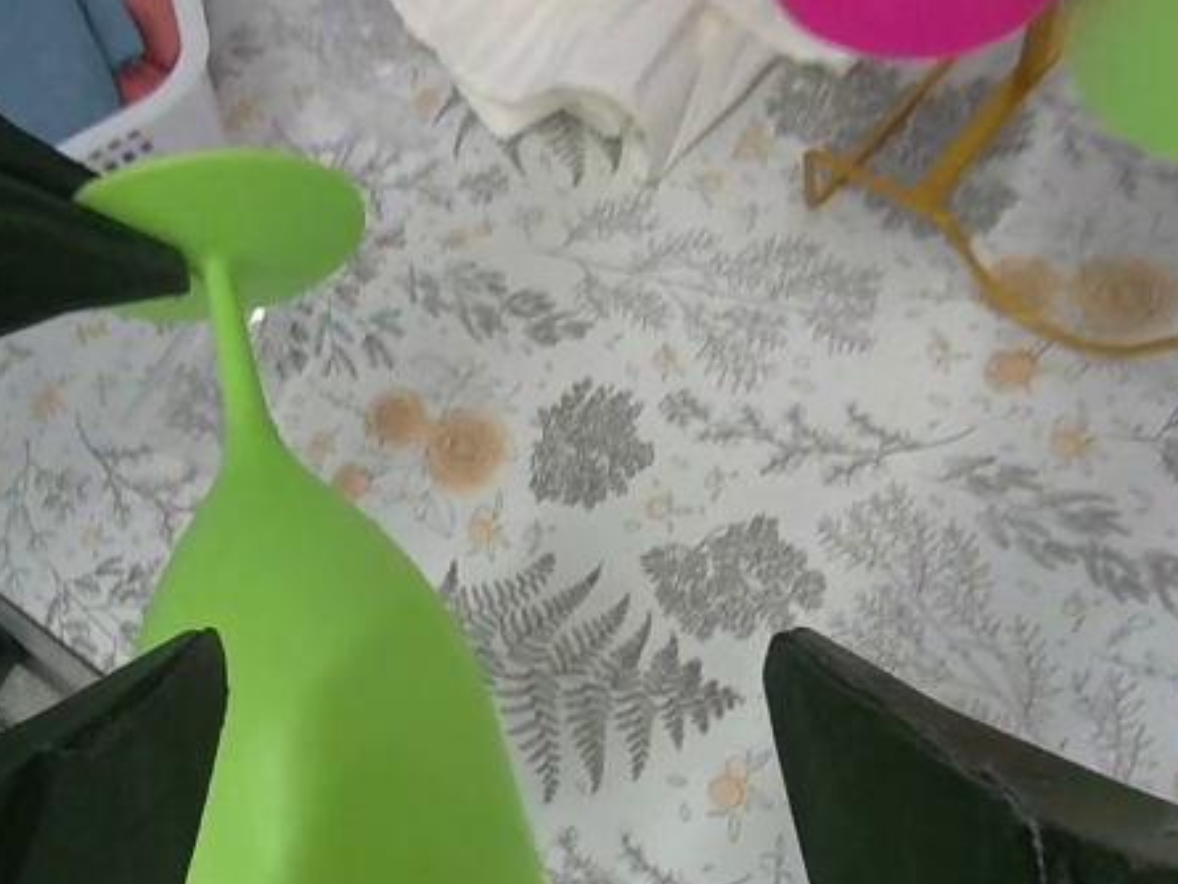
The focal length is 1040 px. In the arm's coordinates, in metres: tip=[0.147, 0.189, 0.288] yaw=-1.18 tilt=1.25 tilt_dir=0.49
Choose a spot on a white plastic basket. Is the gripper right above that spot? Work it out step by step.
White plastic basket: at (178, 117)
Where the gripper would land: (711, 817)
Offset right in the image ≈ -0.220 m
Offset up in the image ≈ 0.321 m
Image right, in the arm's axes = (cos(yaw), sin(yaw)) = (cos(-1.18), sin(-1.18)) = (0.381, -0.925)
Image up, in the arm's axes = (-sin(yaw), cos(yaw)) = (0.925, 0.381)
Move = offset right × image right + offset up × image up = -0.220 × (0.381, -0.925) + 0.321 × (0.925, 0.381) = (0.213, 0.326) m
New position = tip + move = (0.147, 0.189) + (0.213, 0.326) = (0.360, 0.515) m
Distance to move = √(0.213² + 0.326²) = 0.389 m
Lined up (within 0.02 m)? 0.389 ≥ 0.02, so no
